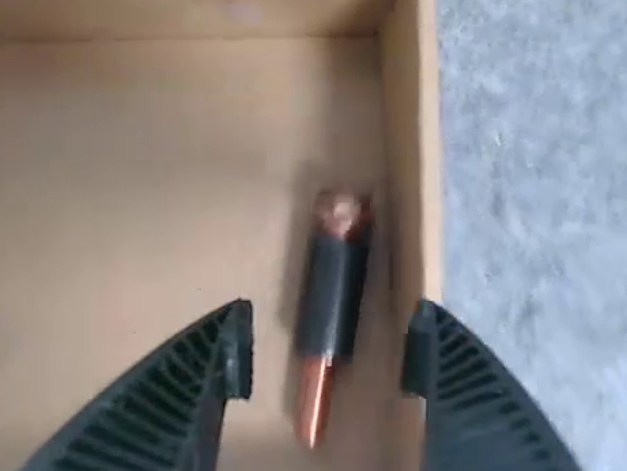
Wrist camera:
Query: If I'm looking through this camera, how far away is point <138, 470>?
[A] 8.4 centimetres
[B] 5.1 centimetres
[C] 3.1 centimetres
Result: A
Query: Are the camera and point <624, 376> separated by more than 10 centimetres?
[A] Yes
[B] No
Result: A
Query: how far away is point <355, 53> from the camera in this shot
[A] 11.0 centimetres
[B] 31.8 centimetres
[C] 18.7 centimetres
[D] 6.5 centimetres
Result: C
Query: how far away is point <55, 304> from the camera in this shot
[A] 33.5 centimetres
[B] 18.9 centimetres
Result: B
